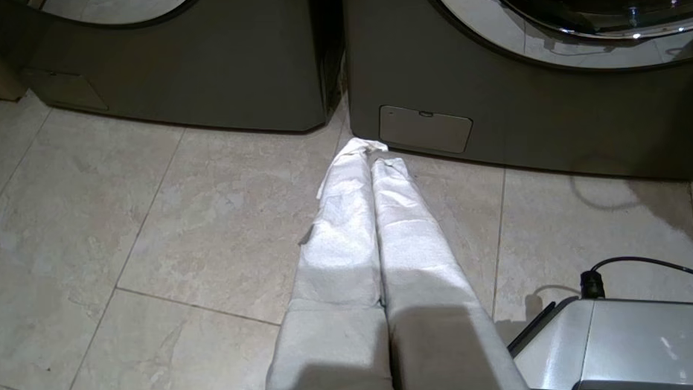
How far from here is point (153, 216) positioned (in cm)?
111.0

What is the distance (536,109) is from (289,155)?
54.0cm

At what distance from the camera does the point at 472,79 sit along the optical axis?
2.720ft

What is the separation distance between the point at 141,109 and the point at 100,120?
7.03 inches

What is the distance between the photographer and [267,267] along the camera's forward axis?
1.010 meters

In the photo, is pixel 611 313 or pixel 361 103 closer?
pixel 611 313

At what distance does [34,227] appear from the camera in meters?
1.141

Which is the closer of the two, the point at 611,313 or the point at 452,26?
the point at 611,313

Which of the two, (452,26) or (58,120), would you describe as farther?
(58,120)

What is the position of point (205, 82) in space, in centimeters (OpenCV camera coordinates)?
(-30.3, -23.8, 102.4)

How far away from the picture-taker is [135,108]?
1.182 m

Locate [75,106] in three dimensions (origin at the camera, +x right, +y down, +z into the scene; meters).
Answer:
(-0.716, -0.234, 1.250)

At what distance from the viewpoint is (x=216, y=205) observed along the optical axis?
1.100 metres

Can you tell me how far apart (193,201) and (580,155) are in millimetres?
823

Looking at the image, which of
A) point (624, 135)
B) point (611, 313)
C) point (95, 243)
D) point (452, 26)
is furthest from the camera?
point (95, 243)

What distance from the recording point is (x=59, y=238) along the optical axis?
43.97 inches

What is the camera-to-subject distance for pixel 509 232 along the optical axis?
1.004m

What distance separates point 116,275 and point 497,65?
878mm

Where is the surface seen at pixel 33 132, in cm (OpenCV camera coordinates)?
(-86.0, -17.0, 129.3)

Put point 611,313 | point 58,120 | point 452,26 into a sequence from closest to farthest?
1. point 611,313
2. point 452,26
3. point 58,120

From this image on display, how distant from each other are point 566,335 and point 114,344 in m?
0.846

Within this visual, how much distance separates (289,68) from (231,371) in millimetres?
588

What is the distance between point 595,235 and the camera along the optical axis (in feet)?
3.237
